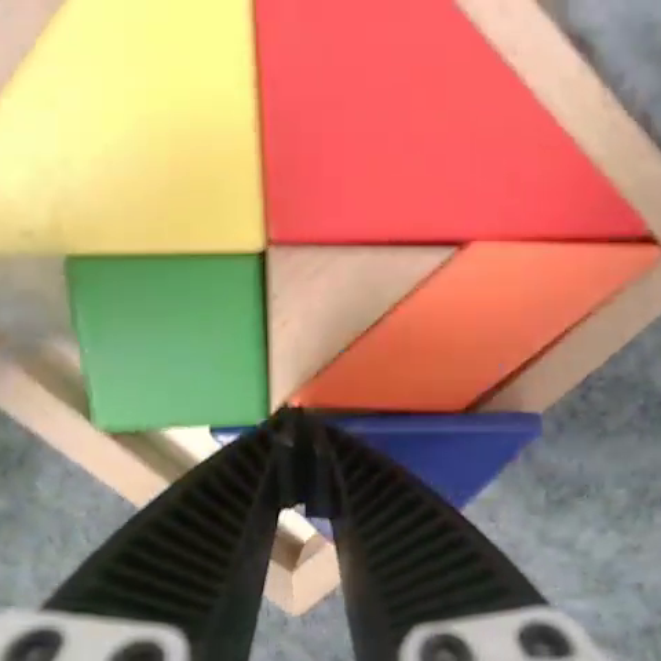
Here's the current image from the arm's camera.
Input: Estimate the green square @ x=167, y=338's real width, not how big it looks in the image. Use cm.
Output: about 3.6 centimeters
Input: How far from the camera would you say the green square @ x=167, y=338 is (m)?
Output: about 0.121 meters
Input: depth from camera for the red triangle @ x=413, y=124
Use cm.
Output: about 10.5 centimeters
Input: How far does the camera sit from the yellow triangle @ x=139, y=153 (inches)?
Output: about 4.3 inches
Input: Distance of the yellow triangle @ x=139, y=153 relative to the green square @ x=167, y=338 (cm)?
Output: about 3.4 centimeters
